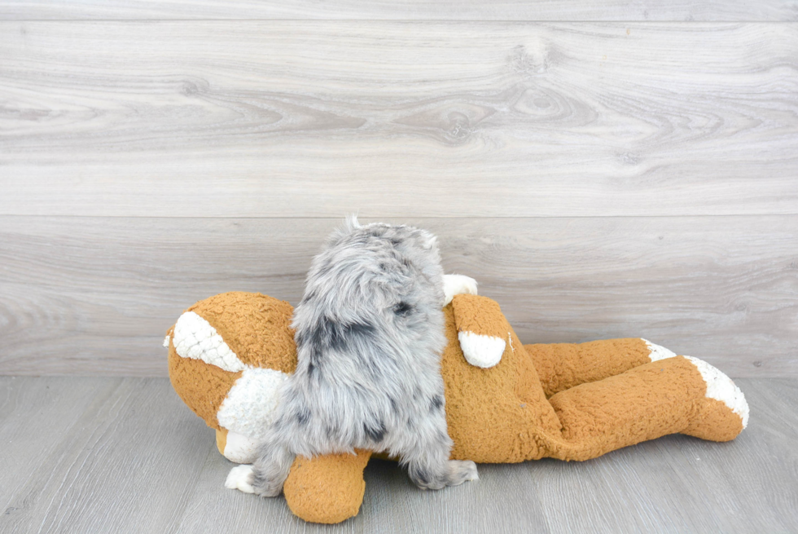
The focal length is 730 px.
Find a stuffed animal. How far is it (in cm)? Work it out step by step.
Pixel: (478, 394)
Endpoints: (173, 382), (747, 407)
Span in pixels = √((747 − 173)² + (407 − 382)²) = 575 px
Actual span ≈ 64.0 cm
Depth = focal length × actual span / span in pixels = 730 × 64.0 / 575 = 81.3 cm
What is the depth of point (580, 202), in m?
0.956
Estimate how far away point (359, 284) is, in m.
0.749
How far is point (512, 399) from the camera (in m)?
0.819
